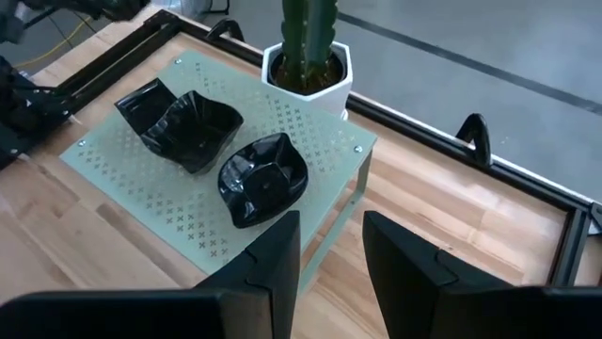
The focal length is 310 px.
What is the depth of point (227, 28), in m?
0.680
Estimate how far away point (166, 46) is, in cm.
69.1
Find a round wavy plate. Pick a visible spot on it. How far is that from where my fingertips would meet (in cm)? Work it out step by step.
Where the fingertips would meet: pixel (335, 221), depth ≈ 10.9 cm
Round wavy plate: pixel (264, 177), depth ≈ 31.1 cm
Ahead = object depth - fingertip depth = 31.1 - 10.9 = 20.2 cm
Right of the fingertips ≈ -5.3 cm
Down from the fingertips ≈ -1.0 cm
Distance = sqrt(ahead^2 + right^2 + down^2) = sqrt(20.2^2 + (-5.3)^2 + (-1.0)^2) = 20.9 cm
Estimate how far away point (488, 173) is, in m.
0.483
